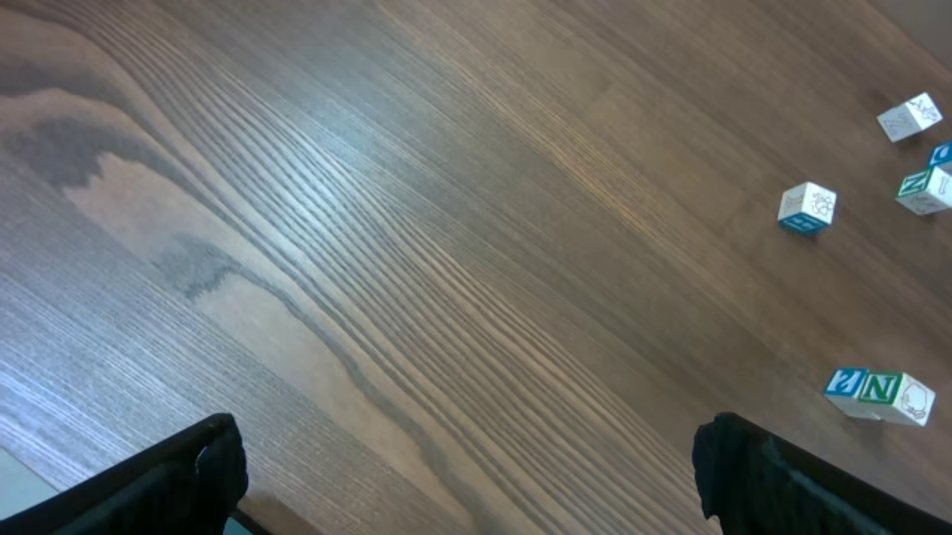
Prompt: How far laterally do the gripper fingers have to travel to be aligned with the baseball cube at (808,202)? No need to be exact. Reply in plain English.
Response: Laterally, the baseball cube at (808,202) lies away from the gripper tips by 29 cm right.

Prompt: How far do the fingertips need to slide left or right to match up with the blue-marked cube at (844,385)? No need to be exact. Reply in plain English.
Response: For the fingers to line up with the blue-marked cube at (844,385), the hand should shift 31 cm right.

Prompt: How far is the blue-marked cube at (844,385) from where the picture was taken? No need to be exact. Reply in plain English.
Response: In this image, the depth of the blue-marked cube at (844,385) is roughly 41 cm.

